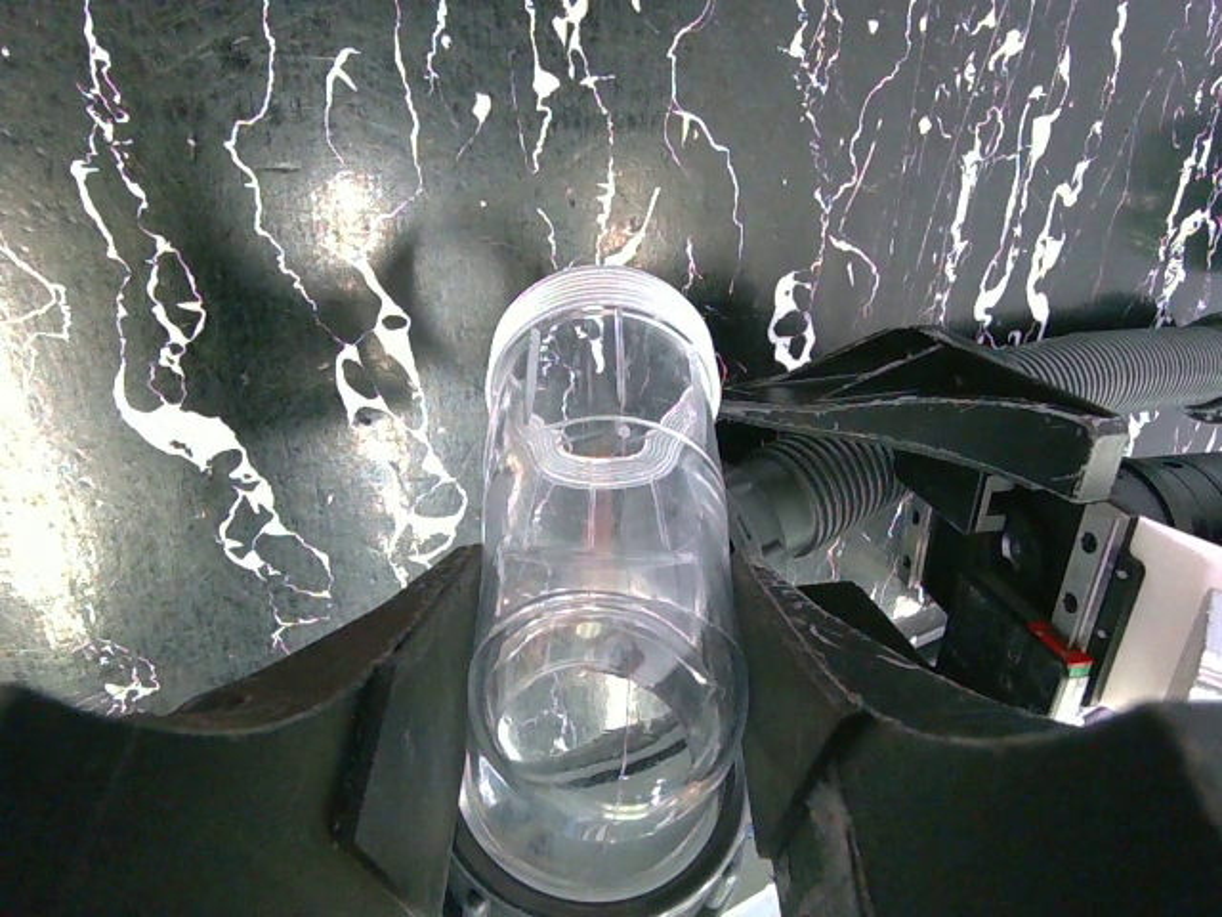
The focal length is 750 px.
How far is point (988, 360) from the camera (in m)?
0.22
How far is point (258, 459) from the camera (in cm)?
21.3
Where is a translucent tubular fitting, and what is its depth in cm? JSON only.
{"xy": [608, 679], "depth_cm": 11.1}
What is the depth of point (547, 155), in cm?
22.4
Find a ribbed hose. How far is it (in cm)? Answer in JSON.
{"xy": [1169, 367], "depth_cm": 35.9}
